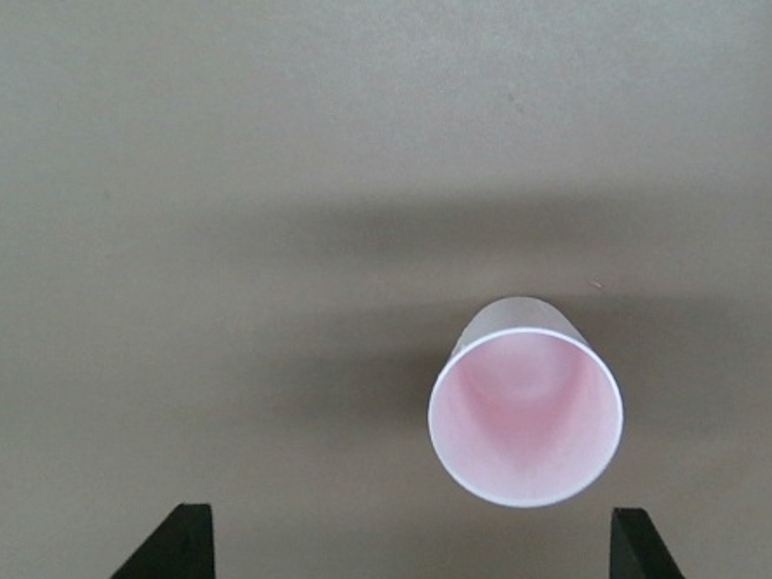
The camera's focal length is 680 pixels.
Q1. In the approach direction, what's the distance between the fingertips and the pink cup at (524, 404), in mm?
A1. That'd be 175 millimetres.

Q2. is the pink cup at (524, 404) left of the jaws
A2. No

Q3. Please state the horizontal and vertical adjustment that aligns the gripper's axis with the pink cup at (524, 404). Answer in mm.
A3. Shift 44 millimetres to the right and 21 millimetres down.

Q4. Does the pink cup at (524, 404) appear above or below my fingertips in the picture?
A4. The pink cup at (524, 404) appears above the fingertips in the picture.

